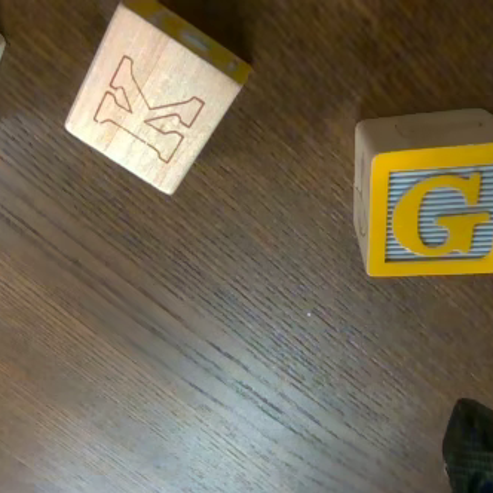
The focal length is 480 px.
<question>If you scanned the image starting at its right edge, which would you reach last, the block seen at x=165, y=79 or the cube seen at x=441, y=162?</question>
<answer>The block.</answer>
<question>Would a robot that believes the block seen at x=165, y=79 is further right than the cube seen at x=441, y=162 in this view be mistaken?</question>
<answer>Yes.</answer>
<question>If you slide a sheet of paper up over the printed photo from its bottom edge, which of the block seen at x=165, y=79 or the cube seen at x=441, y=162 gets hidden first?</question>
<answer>The cube.</answer>
